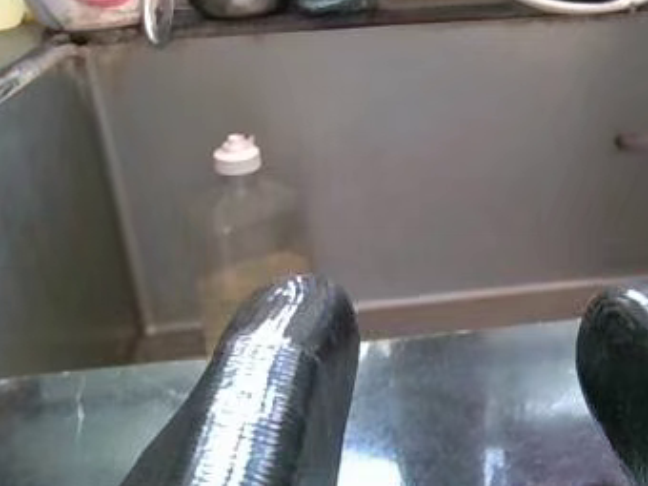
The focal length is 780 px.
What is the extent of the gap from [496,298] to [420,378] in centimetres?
48.6

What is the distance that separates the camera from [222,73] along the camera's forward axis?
0.533 metres

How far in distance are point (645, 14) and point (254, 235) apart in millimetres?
311

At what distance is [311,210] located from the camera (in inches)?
22.57

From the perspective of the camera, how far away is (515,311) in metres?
0.589

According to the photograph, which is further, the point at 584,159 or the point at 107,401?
the point at 584,159

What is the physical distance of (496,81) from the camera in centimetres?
53.8

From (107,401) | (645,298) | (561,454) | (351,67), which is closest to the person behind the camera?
(645,298)

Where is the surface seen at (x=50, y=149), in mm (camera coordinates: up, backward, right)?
(52, -457, -152)

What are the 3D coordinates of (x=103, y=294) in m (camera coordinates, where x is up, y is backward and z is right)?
(-0.033, -0.514, -0.139)

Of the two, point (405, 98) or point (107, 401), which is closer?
point (107, 401)

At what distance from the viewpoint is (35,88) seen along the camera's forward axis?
445 mm

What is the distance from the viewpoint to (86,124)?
522mm

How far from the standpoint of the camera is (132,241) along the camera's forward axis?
0.575 m

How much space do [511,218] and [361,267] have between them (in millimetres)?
122

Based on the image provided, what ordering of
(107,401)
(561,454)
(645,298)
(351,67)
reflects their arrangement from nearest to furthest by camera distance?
(645,298) < (561,454) < (107,401) < (351,67)

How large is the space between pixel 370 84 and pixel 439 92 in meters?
0.049

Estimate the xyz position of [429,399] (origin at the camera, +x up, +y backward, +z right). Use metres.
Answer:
(-0.026, -0.127, 0.018)

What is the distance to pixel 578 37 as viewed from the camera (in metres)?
0.526

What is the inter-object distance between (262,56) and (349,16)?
0.065m

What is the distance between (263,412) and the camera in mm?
67

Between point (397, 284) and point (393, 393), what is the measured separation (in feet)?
1.557

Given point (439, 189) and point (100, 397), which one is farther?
point (439, 189)
